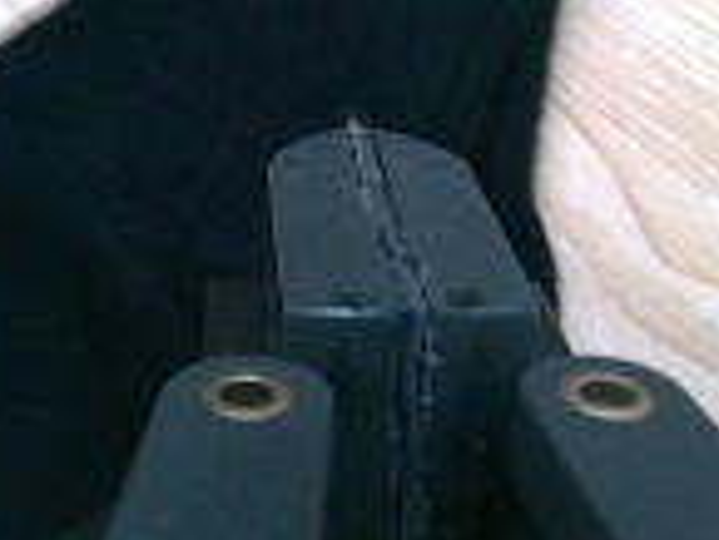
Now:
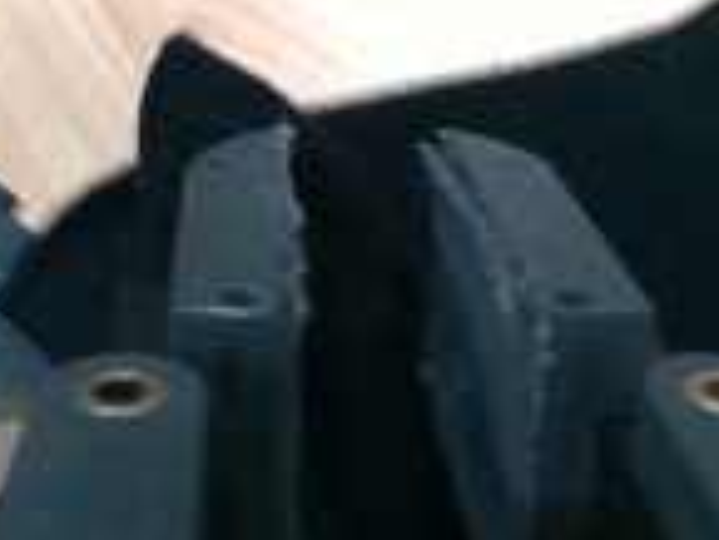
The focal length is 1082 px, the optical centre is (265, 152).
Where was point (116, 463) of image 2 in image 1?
on the gripper
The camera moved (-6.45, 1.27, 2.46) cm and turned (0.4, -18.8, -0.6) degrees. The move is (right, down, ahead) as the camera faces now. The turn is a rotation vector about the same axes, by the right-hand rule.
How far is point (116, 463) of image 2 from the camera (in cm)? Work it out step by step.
In image 1: it moves with the camera, so can't triangulate
Depth ≈ 6.3 cm
